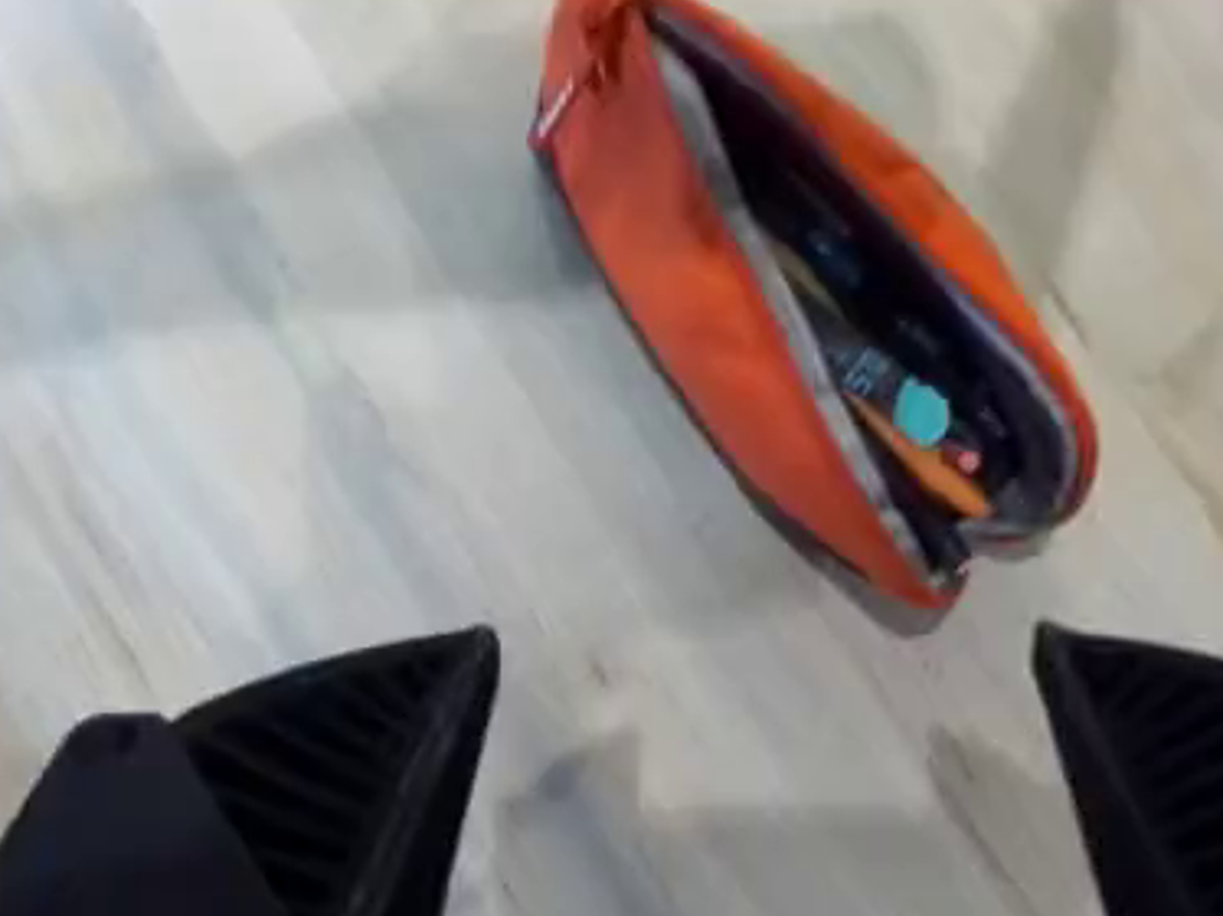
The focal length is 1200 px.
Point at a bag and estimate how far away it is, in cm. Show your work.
Location: (848, 289)
Edge pixels: (659, 363), (923, 170)
Apparent size = √((923 - 659)² + (363 - 170)²) = 327 px
True size ≈ 9.9 cm
Distance = focal length · true size / apparent size = 1200 · 9.9 / 327 = 36.3 cm
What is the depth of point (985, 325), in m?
0.34
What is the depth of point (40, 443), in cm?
40.8
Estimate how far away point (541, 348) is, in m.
0.42
